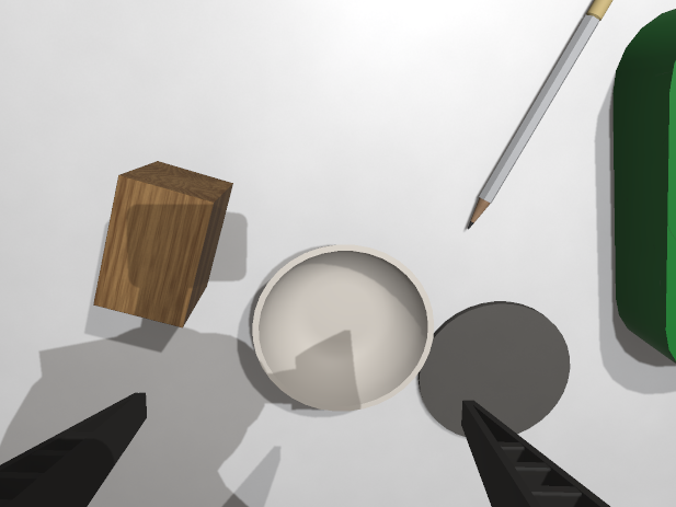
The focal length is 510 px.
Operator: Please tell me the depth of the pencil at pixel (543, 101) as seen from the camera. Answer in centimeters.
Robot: 24.2 cm
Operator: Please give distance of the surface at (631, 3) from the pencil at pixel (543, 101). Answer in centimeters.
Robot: 6.0 cm
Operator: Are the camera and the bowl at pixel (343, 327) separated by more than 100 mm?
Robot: yes
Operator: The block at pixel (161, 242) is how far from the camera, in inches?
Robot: 8.1 in
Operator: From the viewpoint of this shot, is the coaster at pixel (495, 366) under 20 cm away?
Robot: no
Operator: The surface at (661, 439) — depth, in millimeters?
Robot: 308 mm
